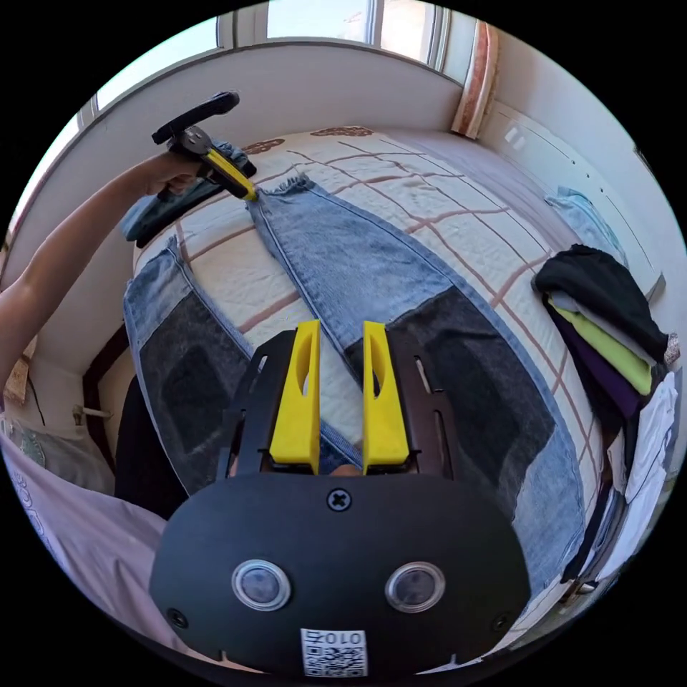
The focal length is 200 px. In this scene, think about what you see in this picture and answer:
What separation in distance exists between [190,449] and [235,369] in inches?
4.46

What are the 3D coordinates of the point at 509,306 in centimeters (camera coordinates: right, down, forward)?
(26.9, -7.2, 25.7)

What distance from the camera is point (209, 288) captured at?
237mm

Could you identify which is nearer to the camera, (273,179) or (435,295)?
(435,295)

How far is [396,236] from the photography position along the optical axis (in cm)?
28.4

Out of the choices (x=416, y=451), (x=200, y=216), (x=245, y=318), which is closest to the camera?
(x=416, y=451)

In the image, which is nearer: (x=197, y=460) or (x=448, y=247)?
(x=197, y=460)

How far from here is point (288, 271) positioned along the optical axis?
242mm

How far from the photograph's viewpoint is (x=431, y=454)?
60 mm

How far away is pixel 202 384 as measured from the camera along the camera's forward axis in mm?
191

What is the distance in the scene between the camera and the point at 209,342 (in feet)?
0.669

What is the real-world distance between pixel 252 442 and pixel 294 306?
0.192m

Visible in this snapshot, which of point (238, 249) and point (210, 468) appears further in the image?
point (238, 249)

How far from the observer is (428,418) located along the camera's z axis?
0.232 ft

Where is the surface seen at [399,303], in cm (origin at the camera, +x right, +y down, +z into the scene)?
(6.9, -6.0, 24.1)

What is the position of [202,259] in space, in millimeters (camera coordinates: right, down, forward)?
(-229, -147, 256)

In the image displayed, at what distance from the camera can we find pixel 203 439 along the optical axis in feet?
0.573

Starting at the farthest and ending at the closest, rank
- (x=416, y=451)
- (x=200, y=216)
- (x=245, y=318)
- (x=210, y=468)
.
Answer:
(x=200, y=216) > (x=245, y=318) > (x=210, y=468) > (x=416, y=451)

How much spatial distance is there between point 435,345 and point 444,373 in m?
0.035

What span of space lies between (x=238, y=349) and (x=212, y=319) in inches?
2.37

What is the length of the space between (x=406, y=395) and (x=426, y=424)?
15 mm

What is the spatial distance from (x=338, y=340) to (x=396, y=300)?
0.099 metres

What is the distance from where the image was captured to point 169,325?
21.4cm
